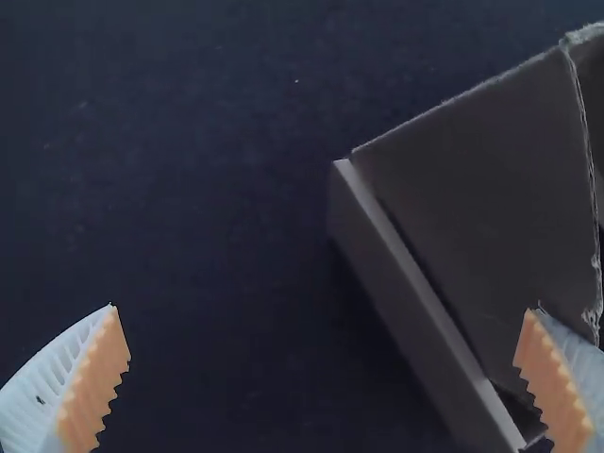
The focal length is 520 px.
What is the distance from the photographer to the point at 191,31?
31.1cm

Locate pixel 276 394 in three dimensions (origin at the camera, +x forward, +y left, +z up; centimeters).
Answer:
(24.4, 2.4, -7.7)

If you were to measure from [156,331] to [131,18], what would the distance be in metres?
0.221

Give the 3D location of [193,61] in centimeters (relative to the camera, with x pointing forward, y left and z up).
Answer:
(30.3, 8.3, 11.0)

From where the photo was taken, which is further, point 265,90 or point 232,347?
point 265,90

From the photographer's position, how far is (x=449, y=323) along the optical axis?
167 millimetres

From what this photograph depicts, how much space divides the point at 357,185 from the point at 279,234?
97mm

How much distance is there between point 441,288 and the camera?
6.58 inches

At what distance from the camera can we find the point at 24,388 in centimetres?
9.0

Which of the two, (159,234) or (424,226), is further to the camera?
(159,234)

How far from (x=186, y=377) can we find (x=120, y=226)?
9.1 cm

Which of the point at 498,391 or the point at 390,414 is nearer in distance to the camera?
the point at 498,391

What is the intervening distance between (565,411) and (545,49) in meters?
0.296

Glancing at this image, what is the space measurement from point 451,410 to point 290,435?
0.080 meters

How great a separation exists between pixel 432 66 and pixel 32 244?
26.9cm

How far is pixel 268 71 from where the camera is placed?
0.300m

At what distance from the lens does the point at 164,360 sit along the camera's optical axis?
9.74 inches

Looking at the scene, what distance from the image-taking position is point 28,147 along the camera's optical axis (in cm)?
28.4

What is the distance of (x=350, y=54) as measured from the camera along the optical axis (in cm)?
30.6

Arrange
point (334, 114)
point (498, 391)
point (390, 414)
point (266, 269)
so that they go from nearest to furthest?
point (498, 391)
point (390, 414)
point (266, 269)
point (334, 114)

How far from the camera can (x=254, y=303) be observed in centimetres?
25.8

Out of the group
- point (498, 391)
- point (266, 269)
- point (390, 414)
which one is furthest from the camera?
point (266, 269)

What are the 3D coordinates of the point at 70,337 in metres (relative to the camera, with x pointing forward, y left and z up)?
(0.110, 0.062, -0.025)
